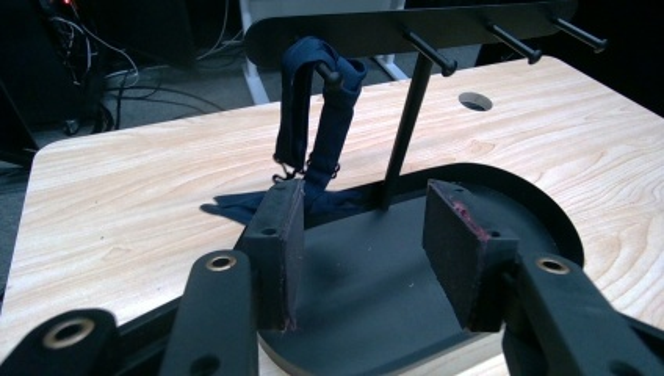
The estimated distance from the hook rack @ (407, 27) to pixel (268, 290) is 0.167 m.
The z-distance from the camera to the hook rack @ (407, 27) is 0.187 m.
Straight-line distance, pixel (102, 101) to the base tray @ (375, 289): 1.628 m.
The estimated depth of the base tray @ (375, 289) from the camera is 0.283 m.
